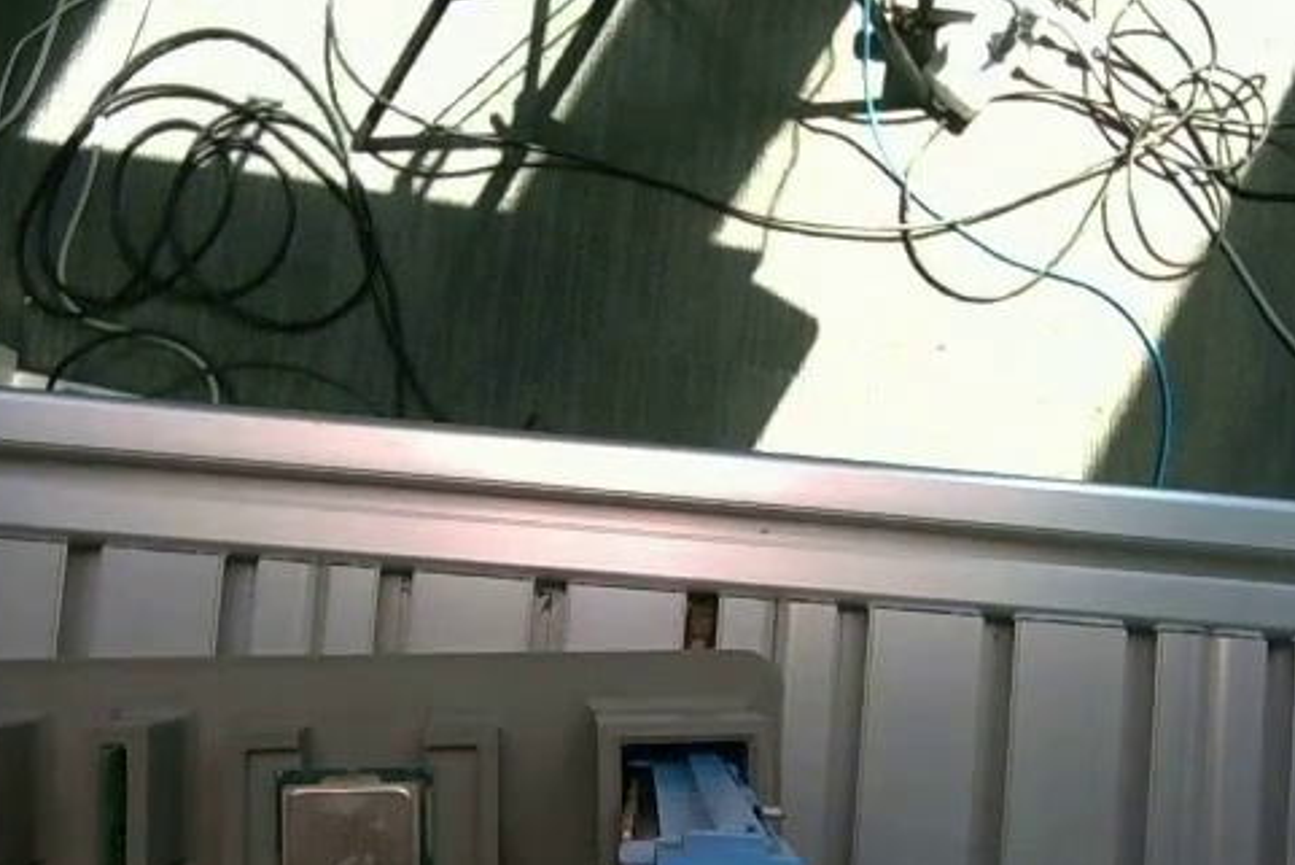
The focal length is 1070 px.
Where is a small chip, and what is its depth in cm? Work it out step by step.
Position in the image: (354, 831)
Endpoints: (281, 848), (424, 848)
Apparent span = 424 - 281 = 143 px
Physical span ~ 3.4 cm
Distance from the camera = focal length * physical span / apparent span = 1070 * 3.4 / 143 = 25.4 cm
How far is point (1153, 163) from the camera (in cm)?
120.1
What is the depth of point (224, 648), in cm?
27.2
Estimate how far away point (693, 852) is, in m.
0.148
